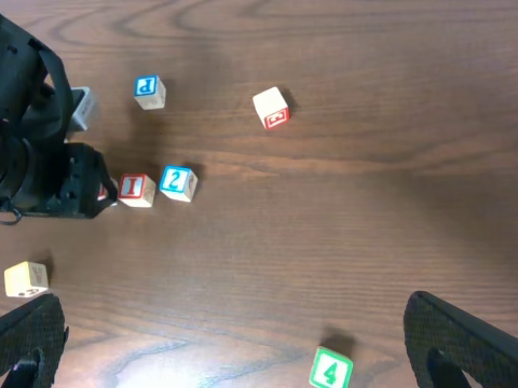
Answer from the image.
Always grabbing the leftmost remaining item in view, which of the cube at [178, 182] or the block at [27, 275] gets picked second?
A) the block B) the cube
B
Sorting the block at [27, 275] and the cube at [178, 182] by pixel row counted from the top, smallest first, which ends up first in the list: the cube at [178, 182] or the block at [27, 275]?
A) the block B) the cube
B
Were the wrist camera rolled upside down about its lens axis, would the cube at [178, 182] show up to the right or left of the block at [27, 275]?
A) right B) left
B
